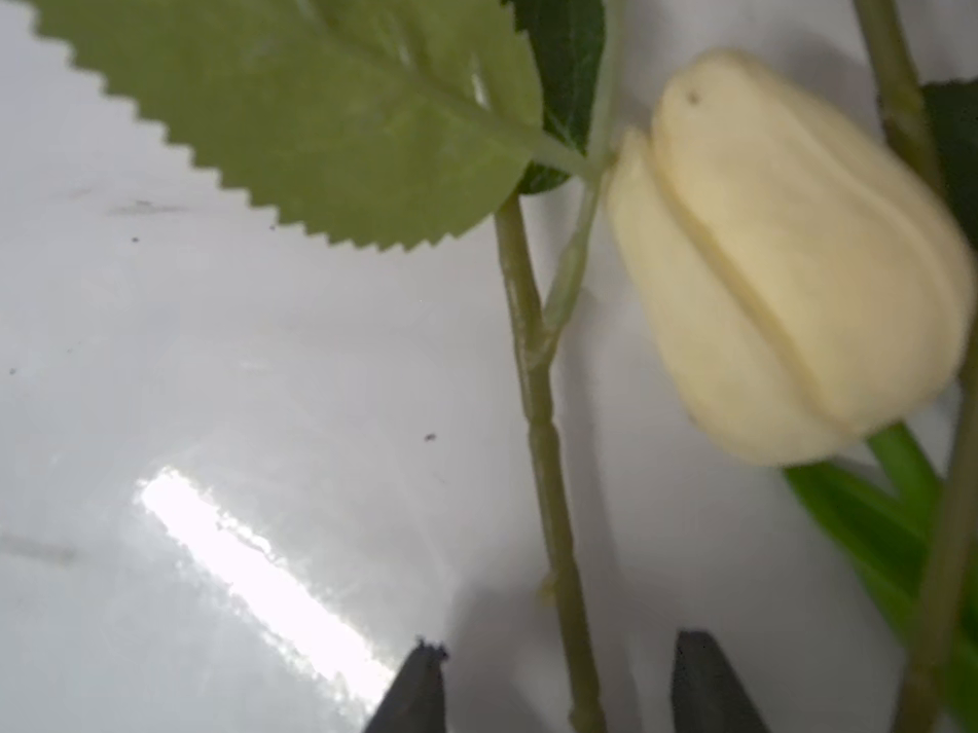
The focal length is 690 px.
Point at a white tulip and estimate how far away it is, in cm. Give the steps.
Position in the image: (797, 260)
Edge pixels: (688, 64), (881, 427)
Apparent size = sqrt((881 - 688)^2 + (427 - 64)^2) = 411 px
Real size ≈ 4.0 cm
Depth = focal length * real size / apparent size = 690 * 4.0 / 411 = 6.7 cm
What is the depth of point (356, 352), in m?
0.102
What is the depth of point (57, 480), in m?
0.106
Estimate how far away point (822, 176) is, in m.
0.066
